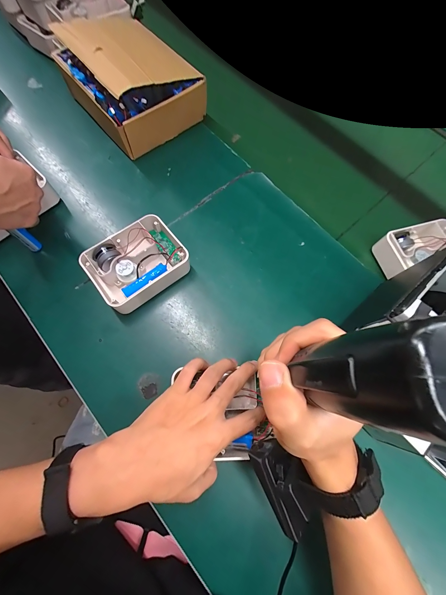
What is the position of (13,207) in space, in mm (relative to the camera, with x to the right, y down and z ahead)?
(-243, -105, 282)

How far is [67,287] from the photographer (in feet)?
1.191

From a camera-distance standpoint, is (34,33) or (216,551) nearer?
(216,551)

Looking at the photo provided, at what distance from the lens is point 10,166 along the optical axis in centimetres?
27.4

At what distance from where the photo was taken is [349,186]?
0.480 metres

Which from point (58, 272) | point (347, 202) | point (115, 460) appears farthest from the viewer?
point (347, 202)

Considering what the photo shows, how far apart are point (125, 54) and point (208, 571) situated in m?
0.705

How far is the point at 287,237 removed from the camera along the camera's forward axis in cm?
40.9

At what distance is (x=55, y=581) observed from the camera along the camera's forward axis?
224 millimetres

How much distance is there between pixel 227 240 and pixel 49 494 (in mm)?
362

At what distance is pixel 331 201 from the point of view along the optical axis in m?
0.489

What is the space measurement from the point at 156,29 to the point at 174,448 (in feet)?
2.533

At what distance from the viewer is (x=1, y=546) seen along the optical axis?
8.02 inches

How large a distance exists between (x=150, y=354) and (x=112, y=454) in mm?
139

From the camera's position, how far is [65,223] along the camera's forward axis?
401mm

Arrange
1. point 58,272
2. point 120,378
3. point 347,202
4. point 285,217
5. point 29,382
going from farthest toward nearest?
1. point 29,382
2. point 347,202
3. point 285,217
4. point 58,272
5. point 120,378

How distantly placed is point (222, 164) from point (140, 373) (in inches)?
15.54

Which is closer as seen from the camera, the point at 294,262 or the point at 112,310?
the point at 112,310

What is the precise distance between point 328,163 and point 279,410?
0.510 meters

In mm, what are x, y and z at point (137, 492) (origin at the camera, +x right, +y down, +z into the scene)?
(-75, 170, 212)

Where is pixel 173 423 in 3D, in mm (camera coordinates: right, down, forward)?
(-49, 126, 242)

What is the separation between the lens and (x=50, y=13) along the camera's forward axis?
44.2 centimetres

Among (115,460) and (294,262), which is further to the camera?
(294,262)
